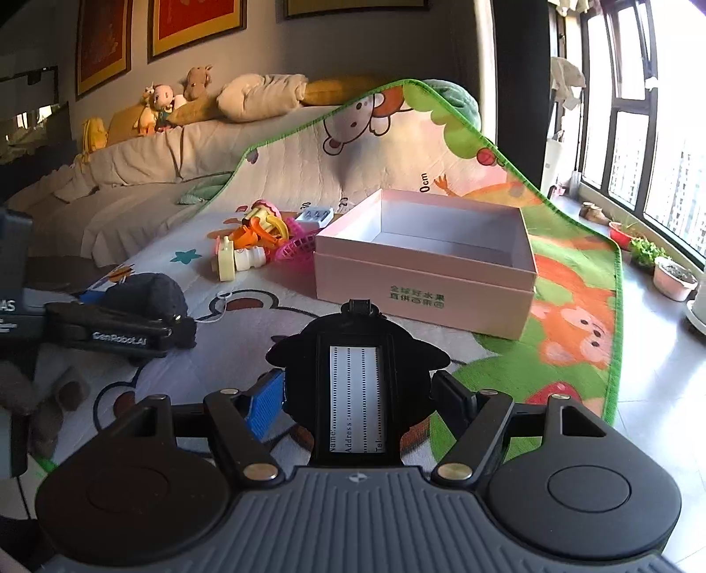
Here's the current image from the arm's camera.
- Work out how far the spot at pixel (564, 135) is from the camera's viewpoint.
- 273.7cm
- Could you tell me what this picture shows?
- A robot gripper holds a black tag in a living room, with a cartoon-patterned mat, some toys, a box and a sofa beyond it and tall windows to the right.
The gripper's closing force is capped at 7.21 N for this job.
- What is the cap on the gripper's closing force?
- The closing force is capped at 7.21 N.
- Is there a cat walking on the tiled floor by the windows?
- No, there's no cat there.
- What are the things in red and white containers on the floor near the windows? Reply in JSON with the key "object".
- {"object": "potted plants"}
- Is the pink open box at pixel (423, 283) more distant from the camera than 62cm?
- no
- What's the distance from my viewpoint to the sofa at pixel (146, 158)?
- 141.5cm
